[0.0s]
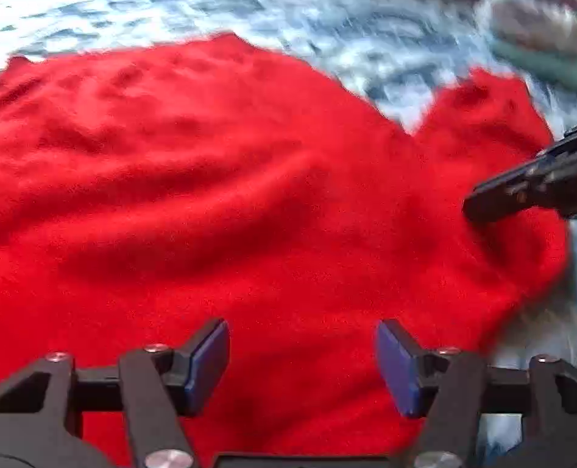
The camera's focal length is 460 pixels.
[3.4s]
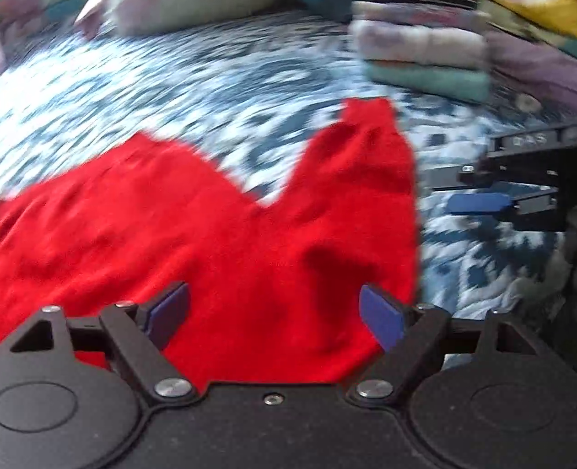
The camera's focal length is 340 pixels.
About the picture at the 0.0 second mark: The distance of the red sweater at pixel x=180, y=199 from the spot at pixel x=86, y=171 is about 0.06 m.
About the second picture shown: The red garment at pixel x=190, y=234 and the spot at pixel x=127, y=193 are 0.09 m apart.
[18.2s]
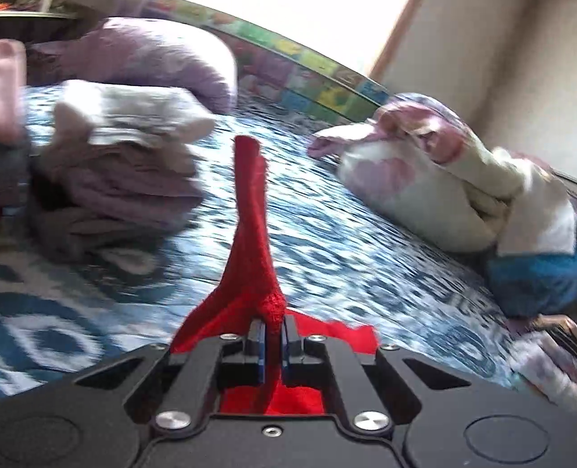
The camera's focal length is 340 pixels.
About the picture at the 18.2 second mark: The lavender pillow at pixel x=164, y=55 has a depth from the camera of 0.96 m.
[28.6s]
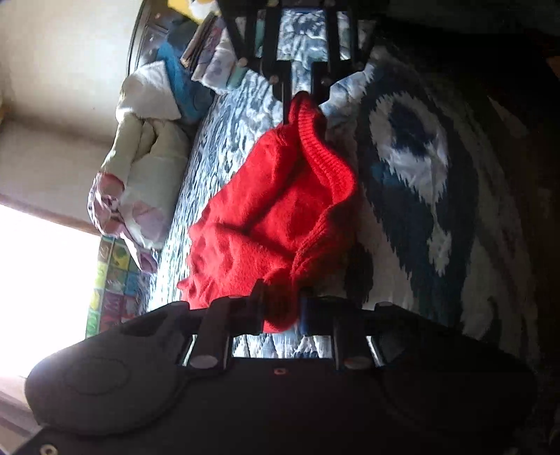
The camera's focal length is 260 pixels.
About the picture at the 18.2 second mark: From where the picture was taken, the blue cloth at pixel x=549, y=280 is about 0.77 m away.
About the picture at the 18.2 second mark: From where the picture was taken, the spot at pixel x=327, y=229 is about 0.71 m away.
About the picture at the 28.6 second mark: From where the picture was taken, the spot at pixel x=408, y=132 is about 0.14 m away.
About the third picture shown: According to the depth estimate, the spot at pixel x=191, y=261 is 0.41 m from the camera.
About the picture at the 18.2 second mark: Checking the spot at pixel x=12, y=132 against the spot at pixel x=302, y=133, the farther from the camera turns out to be the spot at pixel x=302, y=133.
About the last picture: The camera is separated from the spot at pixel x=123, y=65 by 1.17 m.
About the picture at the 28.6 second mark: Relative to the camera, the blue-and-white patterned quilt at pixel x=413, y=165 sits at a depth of 0.13 m.
